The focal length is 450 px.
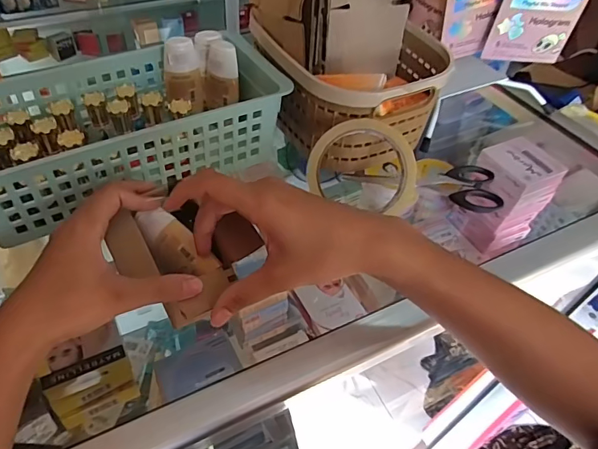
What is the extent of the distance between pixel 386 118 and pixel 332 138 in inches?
2.48

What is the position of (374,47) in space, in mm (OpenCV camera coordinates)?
(81, -193, 499)

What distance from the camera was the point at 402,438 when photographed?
1293mm

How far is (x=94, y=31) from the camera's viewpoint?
5.271ft

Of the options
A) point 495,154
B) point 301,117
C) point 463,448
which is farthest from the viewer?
point 463,448

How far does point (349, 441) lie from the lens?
1286 mm

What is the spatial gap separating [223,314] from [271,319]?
266 millimetres

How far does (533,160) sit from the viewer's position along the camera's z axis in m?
0.589

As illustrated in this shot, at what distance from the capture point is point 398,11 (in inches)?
19.27

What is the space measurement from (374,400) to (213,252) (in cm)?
113.8

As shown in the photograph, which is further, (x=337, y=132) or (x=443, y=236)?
(x=443, y=236)

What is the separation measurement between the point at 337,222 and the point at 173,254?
5.28 inches

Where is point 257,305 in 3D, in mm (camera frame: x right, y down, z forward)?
(-49, 94, 521)

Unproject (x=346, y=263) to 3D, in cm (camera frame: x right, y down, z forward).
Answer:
(3.0, 2.5, 29.2)

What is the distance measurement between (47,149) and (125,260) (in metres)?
0.167

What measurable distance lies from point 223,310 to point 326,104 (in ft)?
0.717

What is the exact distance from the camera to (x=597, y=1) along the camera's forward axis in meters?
2.142

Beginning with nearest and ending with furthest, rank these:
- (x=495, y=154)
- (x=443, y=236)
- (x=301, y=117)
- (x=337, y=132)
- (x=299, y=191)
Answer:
(x=299, y=191) → (x=337, y=132) → (x=301, y=117) → (x=495, y=154) → (x=443, y=236)

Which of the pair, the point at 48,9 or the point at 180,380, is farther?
the point at 48,9

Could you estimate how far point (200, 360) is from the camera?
43.3cm

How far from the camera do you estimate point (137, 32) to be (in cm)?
167.4

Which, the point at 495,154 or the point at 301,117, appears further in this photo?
the point at 495,154

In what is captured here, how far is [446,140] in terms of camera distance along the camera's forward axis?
2.602 feet
